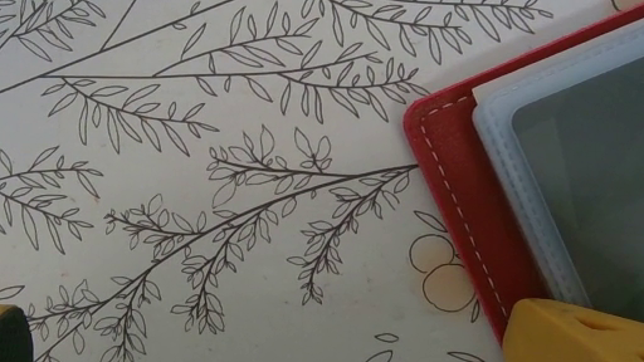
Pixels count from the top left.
Prompt: How far forward along the gripper's pointing direction does the pocketed card at 570,133 sit relative to the gripper's fingertips? Reply in plain English.
Response: The forward distance from the fingertips along the gripper's axis to the pocketed card at 570,133 is 0.012 metres.

Prompt: in gripper frame, up/down to the pocketed card at 570,133? Reply in plain English.
Response: The up/down offset of the pocketed card at 570,133 from the tool axis, in the gripper's own frame, is 0.035 metres up.

Prompt: Relative to the hand, does the pocketed card at 570,133 fall on the left or right? Reply in plain English.
Response: To reach the pocketed card at 570,133, the hand has to go right.

